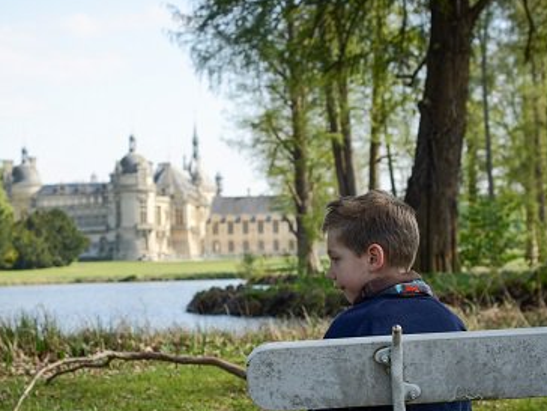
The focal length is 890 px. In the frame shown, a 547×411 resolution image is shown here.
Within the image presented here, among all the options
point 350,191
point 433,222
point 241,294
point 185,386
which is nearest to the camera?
point 185,386

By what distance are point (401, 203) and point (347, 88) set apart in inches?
783

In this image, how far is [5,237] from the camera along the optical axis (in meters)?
55.3

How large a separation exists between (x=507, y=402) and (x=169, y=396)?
2426 mm

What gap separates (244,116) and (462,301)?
57.6 feet

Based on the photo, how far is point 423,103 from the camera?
42.9ft

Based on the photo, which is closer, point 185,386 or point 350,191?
point 185,386

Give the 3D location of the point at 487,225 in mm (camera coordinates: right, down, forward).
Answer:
(3788, 348, 15838)

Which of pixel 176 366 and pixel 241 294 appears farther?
pixel 241 294

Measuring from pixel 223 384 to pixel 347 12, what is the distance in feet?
23.2

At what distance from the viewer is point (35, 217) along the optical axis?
208 feet

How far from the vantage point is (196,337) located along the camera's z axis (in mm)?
9636

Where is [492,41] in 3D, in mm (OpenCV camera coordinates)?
(5806, -4351, 23896)

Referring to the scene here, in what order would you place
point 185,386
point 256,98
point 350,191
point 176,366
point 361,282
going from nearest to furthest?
1. point 361,282
2. point 185,386
3. point 176,366
4. point 350,191
5. point 256,98

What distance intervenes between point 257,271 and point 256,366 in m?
25.6

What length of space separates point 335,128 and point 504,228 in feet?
27.8

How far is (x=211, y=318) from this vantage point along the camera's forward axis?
16.6 metres

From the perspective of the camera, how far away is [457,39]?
42.5ft

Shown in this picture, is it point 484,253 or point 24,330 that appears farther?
point 484,253

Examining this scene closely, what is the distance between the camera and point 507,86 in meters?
30.2

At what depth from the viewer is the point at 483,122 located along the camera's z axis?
99.2ft

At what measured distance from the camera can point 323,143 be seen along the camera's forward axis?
26.0 m

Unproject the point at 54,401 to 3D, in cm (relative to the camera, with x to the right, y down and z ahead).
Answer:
(-162, 144, 648)
